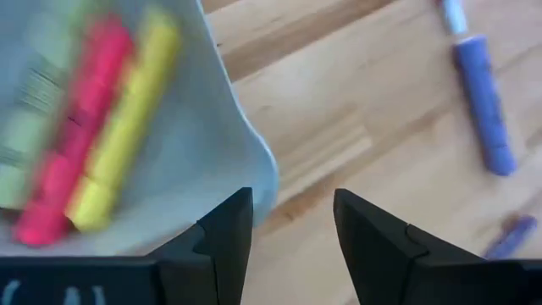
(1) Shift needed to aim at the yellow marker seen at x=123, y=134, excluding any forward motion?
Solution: 9.2 centimetres to the left, 1.5 centimetres up
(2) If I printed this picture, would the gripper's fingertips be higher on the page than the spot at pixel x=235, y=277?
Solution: yes
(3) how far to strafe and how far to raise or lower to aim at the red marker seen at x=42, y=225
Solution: 13.1 centimetres to the left, 2.8 centimetres down
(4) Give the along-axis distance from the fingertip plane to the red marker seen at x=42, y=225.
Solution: 2.4 centimetres
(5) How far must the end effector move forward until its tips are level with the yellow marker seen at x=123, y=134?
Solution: 4.8 centimetres
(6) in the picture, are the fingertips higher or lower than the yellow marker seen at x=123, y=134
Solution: lower
